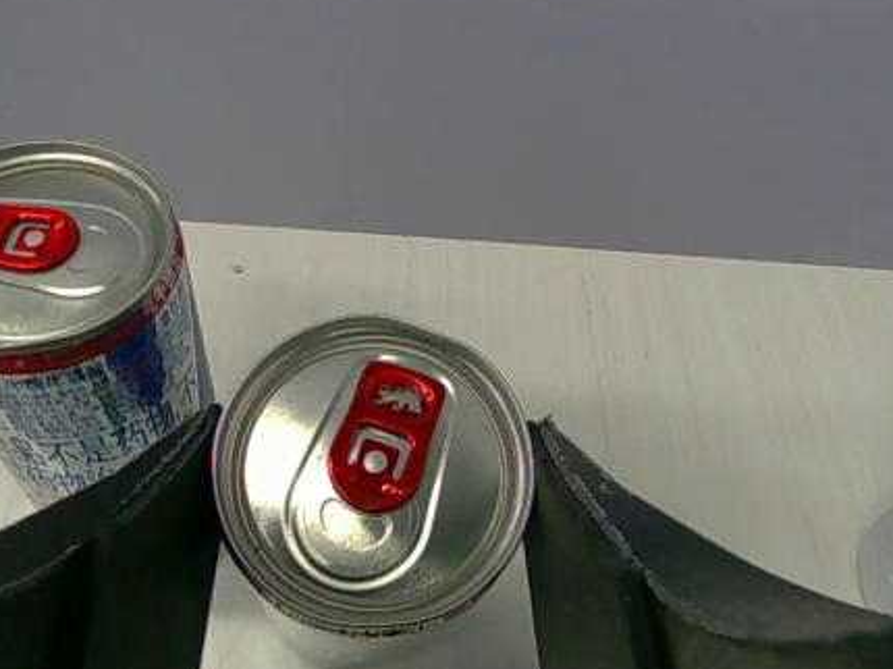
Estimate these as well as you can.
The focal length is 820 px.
[request] How wide is the can, so I know how far to open the claw in cm? Use a full sentence.
[reply] The width of the can is 5.1 centimeters.
[request] Tell me the distance from the camera to the can. (Unit: cm) Use a full sentence.
[reply] The can has a depth from the camera of 12.7 centimeters.
